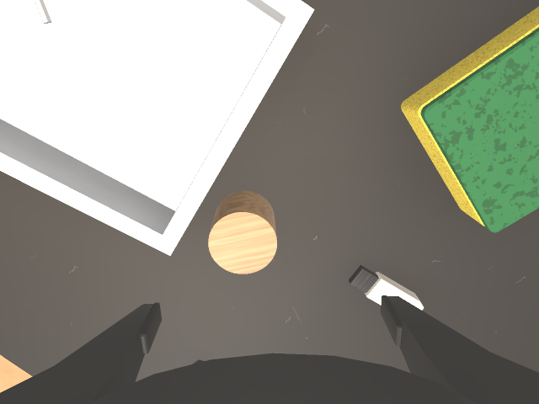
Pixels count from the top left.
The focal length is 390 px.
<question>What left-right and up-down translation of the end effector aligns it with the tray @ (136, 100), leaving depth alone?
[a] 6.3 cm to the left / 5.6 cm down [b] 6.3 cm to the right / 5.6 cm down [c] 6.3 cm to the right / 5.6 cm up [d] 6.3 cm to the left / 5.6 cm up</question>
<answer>[d]</answer>
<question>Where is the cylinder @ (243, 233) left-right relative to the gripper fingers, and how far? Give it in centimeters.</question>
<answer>1.2 cm to the left</answer>
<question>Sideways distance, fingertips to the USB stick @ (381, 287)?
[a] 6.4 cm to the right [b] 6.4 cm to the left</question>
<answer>[a]</answer>
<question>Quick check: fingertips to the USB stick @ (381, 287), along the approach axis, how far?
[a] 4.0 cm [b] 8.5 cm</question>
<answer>[b]</answer>
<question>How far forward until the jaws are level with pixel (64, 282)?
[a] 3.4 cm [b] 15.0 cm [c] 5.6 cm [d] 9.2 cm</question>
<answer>[d]</answer>
